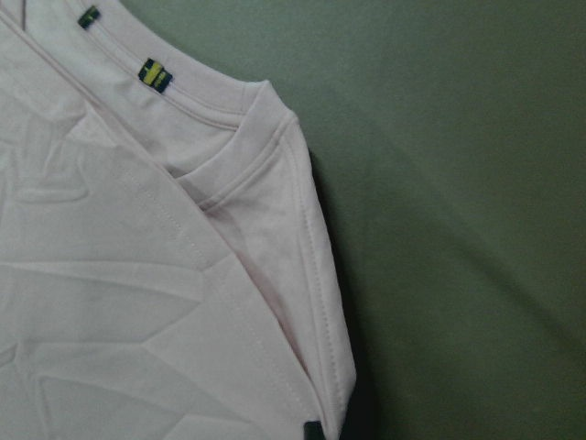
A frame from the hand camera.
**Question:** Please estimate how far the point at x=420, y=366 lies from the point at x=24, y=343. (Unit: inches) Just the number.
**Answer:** 8.1

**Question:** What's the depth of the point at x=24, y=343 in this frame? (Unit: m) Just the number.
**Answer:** 0.226

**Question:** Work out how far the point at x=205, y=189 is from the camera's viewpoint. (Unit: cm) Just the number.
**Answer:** 21.2

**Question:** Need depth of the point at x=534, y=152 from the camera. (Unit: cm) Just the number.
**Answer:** 19.2

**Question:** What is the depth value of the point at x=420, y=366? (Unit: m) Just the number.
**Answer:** 0.197

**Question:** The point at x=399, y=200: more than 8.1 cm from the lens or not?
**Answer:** Yep

